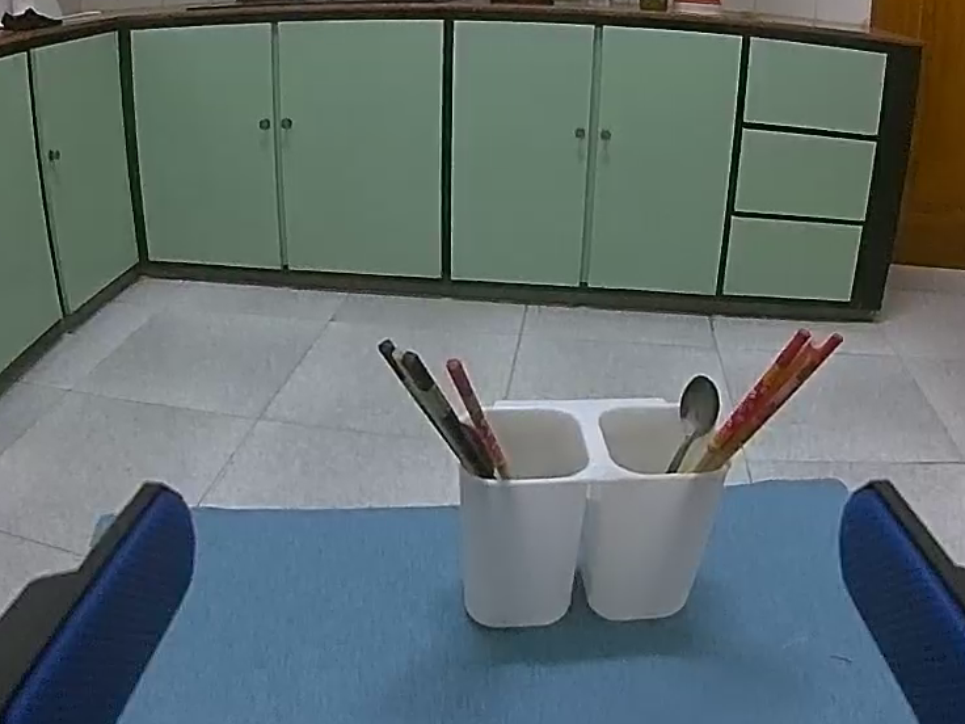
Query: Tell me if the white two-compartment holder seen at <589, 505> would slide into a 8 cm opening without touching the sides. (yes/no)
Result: no
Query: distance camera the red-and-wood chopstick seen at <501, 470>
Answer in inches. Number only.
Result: 16.0
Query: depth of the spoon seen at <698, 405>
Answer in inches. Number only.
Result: 18.4
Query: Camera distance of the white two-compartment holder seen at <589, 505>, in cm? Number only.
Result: 42.8
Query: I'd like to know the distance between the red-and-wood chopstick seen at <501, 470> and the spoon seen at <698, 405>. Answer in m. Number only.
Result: 0.132
